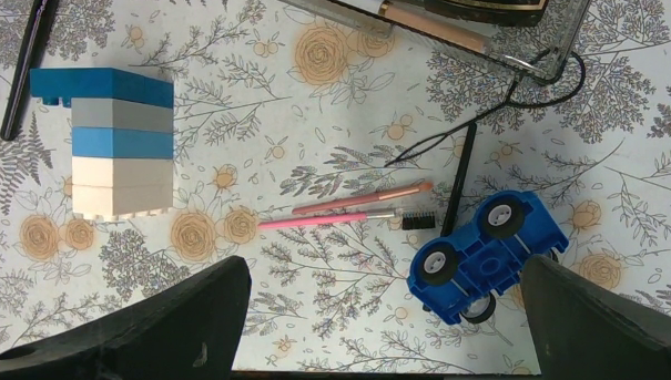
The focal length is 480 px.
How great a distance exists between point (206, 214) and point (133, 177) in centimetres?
6.0

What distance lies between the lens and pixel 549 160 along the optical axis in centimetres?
30.5

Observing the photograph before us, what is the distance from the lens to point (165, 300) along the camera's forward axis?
4.21 inches

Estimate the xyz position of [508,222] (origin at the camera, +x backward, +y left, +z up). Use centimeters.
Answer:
(-26.5, -9.9, -1.8)

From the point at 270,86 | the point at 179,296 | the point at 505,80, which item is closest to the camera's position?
the point at 179,296

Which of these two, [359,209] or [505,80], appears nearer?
[505,80]

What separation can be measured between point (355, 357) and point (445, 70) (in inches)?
8.53

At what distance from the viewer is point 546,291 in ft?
0.391

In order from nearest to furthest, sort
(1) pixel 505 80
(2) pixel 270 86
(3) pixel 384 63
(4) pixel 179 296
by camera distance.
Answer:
1. (4) pixel 179 296
2. (1) pixel 505 80
3. (3) pixel 384 63
4. (2) pixel 270 86

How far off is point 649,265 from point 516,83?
14.7 centimetres

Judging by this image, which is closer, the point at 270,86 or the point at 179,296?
the point at 179,296

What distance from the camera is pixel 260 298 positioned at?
1.226 feet

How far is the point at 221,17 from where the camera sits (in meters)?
0.371

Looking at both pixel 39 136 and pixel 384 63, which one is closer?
pixel 384 63

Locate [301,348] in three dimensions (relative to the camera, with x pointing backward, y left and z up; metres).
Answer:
(-0.366, 0.025, -0.121)

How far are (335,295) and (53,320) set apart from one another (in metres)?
0.256

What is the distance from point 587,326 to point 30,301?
1.553ft

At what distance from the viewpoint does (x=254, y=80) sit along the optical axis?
0.366 meters

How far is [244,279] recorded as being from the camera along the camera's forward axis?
0.482 ft

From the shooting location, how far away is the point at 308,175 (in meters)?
0.357

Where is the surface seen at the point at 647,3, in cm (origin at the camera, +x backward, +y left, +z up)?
(-28.3, -19.5, 11.7)

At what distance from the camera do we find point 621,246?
0.963ft

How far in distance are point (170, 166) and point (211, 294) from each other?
286 mm
